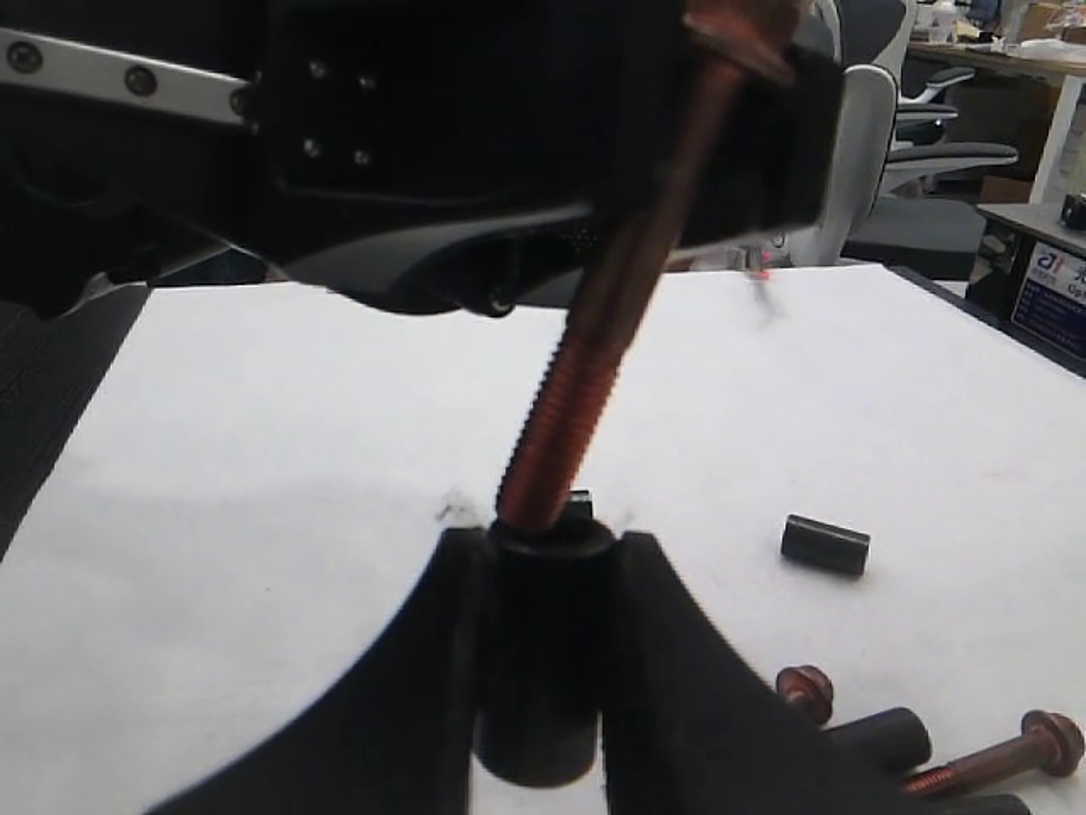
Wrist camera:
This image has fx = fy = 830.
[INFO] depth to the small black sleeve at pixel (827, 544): 342 mm
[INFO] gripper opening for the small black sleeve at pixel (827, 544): 19 mm
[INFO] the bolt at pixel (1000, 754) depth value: 255 mm
